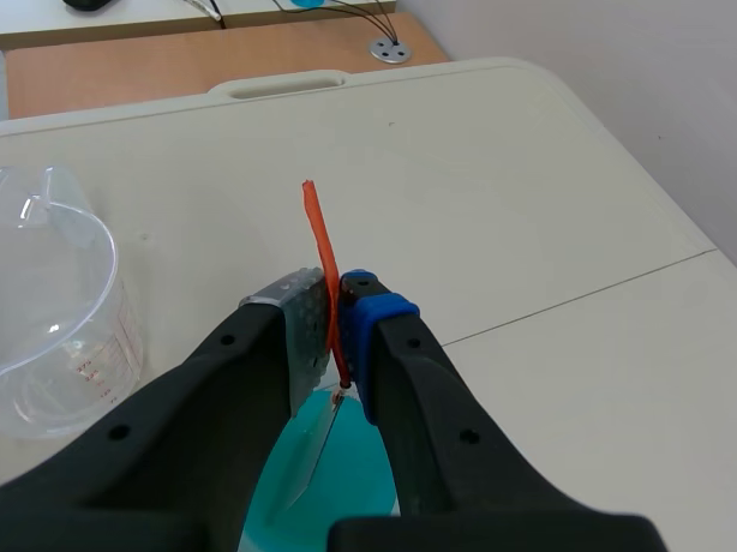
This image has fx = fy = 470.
Input: Quick one: the point at [108, 340] or the point at [688, 466], which is farther out from the camera?
Output: The point at [688, 466]
Input: Quick one: the point at [372, 57] or the point at [580, 77], which is farther out from the camera?
Output: The point at [372, 57]
Input: Quick one: the point at [664, 388] or the point at [665, 101], which is farther out from the camera?
Output: The point at [665, 101]
Input: depth of the point at [544, 414]
Round it.
Output: 11 in
